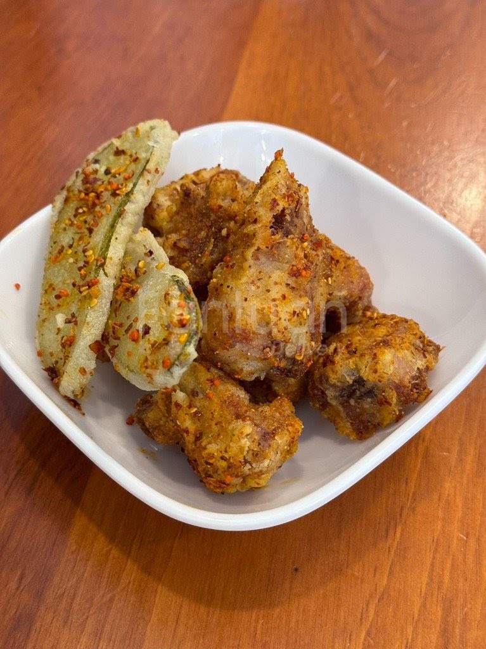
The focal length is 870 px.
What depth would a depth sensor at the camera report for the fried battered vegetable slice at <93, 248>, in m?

0.295 m

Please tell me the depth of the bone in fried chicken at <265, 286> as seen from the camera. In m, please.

0.287 m

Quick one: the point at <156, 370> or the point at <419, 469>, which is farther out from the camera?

the point at <419, 469>

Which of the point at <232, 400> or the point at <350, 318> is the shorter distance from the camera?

the point at <232, 400>

